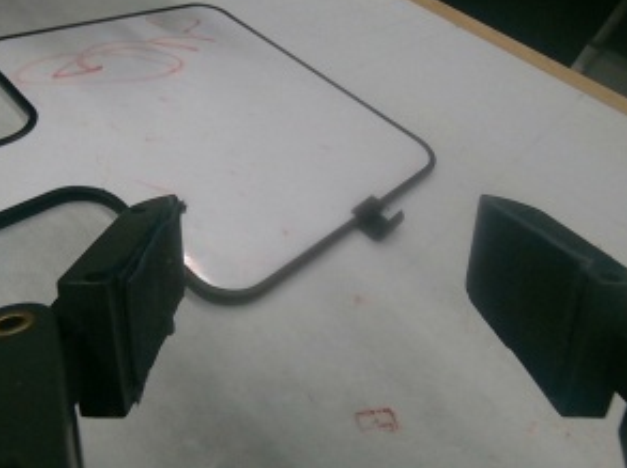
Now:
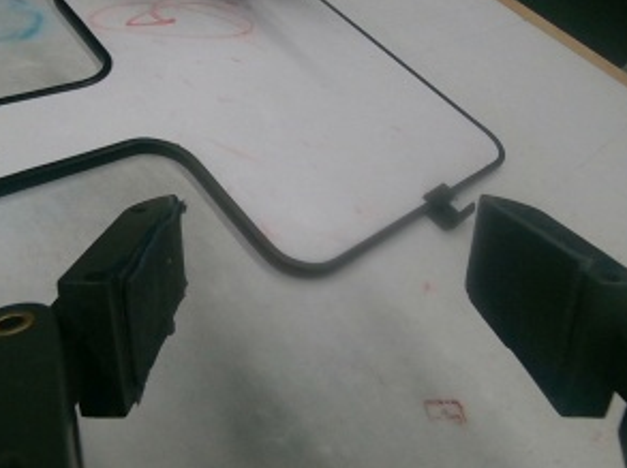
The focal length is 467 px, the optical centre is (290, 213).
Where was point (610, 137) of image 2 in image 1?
[544, 130]
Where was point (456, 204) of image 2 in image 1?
[387, 213]
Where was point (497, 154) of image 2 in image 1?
[428, 160]
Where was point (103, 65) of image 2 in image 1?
[29, 119]
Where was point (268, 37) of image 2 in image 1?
[197, 73]
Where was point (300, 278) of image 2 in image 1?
[227, 306]
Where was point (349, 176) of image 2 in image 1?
[277, 199]
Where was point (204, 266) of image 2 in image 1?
hidden
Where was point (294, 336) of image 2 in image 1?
[222, 364]
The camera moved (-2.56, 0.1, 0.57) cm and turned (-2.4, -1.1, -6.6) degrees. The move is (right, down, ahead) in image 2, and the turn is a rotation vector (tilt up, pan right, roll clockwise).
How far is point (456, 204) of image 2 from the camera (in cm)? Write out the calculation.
Match in image 1: (387, 213)
Lens distortion: small
Corrected for the turn = (387, 213) rotated by (2.4, 1.1, 6.6) degrees = (397, 205)
Parallax in x = 397 - 456 = -59 px
Pixels from centre = 397 - 290 = 107 px
Depth = (focal length * move right - pixels from centre * move ahead) / parallax = (467 * (-2.56) - 107 * 0.57) / (-59) = (-1195.52 - 60.99) / (-59) = -1256.51 / (-59) = 21.3 cm
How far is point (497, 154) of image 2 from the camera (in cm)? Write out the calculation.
Match in image 1: (428, 160)
Lens distortion: small
Corrected for the turn = (428, 160) rotated by (2.4, 1.1, 6.6) degrees = (445, 157)
Parallax in x = 445 - 497 = -52 px
Pixels from centre = 445 - 290 = 155 px
Depth = (focal length * move right - pixels from centre * move ahead) / parallax = (467 * (-2.56) - 155 * 0.57) / (-52) = (-1195.52 - 88.35) / (-52) = -1283.87 / (-52) = 24.7 cm
